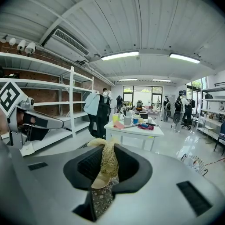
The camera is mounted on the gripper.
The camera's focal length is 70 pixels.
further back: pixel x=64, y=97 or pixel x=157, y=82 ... Pixel x=157, y=82.
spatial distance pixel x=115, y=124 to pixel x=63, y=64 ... 8.5 feet.
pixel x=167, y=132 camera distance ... 6.9 feet.
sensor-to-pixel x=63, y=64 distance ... 5.3 feet.
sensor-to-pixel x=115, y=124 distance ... 2.2 feet.
